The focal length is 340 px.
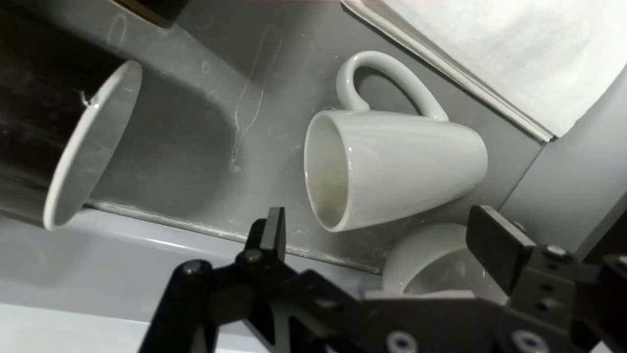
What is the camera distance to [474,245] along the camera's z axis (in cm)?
15.2

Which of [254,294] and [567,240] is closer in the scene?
[254,294]

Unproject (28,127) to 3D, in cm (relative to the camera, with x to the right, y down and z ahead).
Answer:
(-9.9, -1.7, 11.9)

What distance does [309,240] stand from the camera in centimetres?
26.7

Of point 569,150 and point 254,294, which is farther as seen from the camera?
point 569,150

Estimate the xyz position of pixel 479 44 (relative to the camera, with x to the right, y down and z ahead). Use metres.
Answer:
(0.105, -0.080, 0.205)

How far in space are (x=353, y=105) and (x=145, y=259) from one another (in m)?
0.167

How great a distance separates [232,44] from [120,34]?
6.0cm

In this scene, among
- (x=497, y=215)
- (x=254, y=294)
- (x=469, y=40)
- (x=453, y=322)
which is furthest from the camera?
(x=469, y=40)

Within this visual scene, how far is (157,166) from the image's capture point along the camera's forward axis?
218mm

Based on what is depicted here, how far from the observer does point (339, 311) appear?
0.083 m

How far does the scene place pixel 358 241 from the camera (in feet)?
0.907

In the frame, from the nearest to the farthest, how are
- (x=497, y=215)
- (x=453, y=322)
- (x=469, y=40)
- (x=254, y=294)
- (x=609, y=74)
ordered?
1. (x=453, y=322)
2. (x=254, y=294)
3. (x=497, y=215)
4. (x=469, y=40)
5. (x=609, y=74)

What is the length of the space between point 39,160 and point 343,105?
0.527 ft

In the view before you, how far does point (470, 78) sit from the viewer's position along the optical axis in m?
0.222

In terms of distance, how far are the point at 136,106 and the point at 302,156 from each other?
108 millimetres

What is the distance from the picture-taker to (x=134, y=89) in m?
0.182

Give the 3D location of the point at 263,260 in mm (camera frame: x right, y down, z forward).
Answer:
(-15, 28, 111)

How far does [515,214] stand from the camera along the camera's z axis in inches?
11.02

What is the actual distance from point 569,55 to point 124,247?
31.7cm

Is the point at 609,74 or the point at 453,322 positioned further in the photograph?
the point at 609,74

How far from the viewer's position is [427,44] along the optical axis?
0.202m

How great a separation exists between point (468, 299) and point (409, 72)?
171mm
